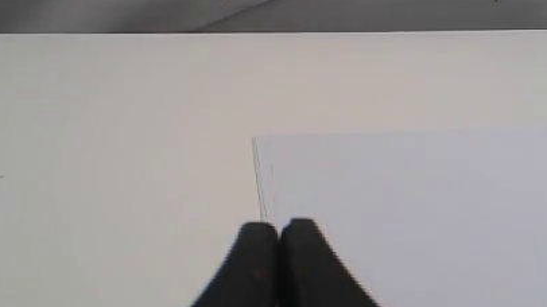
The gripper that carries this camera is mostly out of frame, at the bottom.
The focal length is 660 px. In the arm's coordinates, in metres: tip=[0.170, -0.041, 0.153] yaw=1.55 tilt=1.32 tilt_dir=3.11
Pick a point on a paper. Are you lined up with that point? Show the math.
Paper: pixel (477, 230)
Where the gripper would land if lowered vertically: below the picture
Offset right in the picture ≈ 0.148 m
Offset up in the picture ≈ 0.253 m
Picture right, in the arm's axes = (cos(yaw), sin(yaw)) = (cos(1.55), sin(1.55)) = (0.021, 1.000)
Picture up, in the arm's axes = (-sin(yaw), cos(yaw)) = (-1.000, 0.021)
Move = offset right · picture right + offset up · picture up = 0.148 · (0.021, 1.000) + 0.253 · (-1.000, 0.021) = (-0.250, 0.153) m
Target = tip + move = (0.170, -0.041) + (-0.250, 0.153) = (-0.080, 0.112) m
Length of the move = √((-0.250)² + 0.153²) = 0.293 m
Lined up (within 0.02 m)? 0.293 ≥ 0.02, so no
